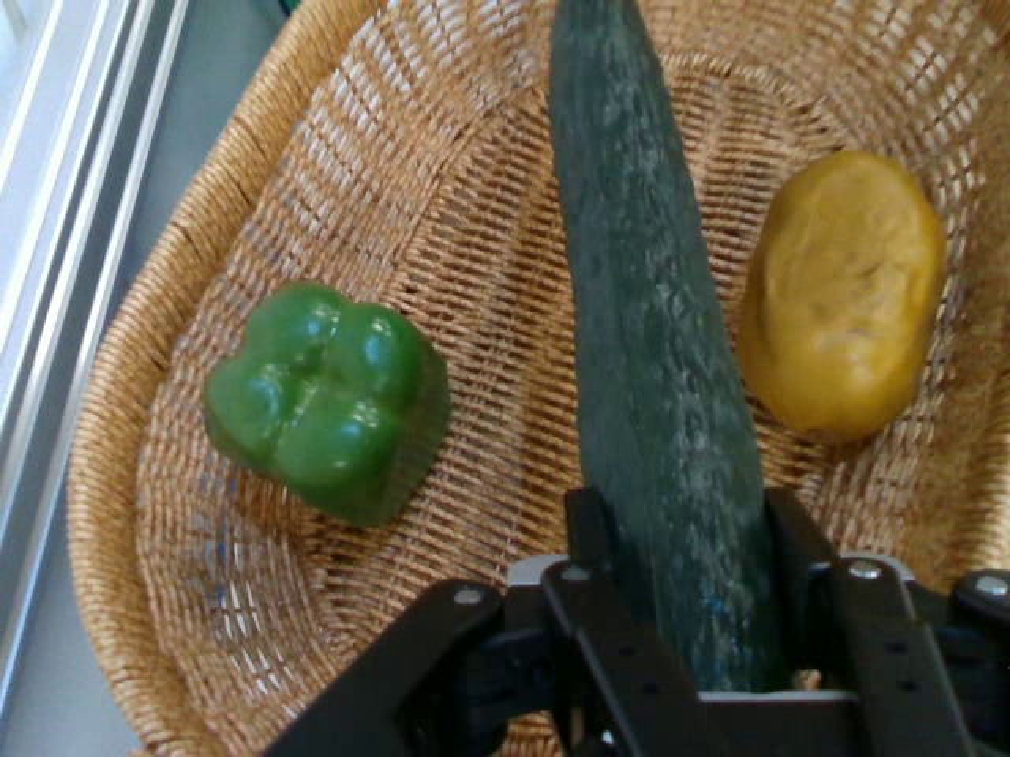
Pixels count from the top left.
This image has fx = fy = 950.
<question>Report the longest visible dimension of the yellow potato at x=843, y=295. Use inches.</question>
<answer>3.4 inches</answer>
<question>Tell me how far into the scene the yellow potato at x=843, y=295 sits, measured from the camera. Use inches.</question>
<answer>10.5 inches</answer>
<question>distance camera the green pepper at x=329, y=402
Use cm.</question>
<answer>26.8 centimetres</answer>
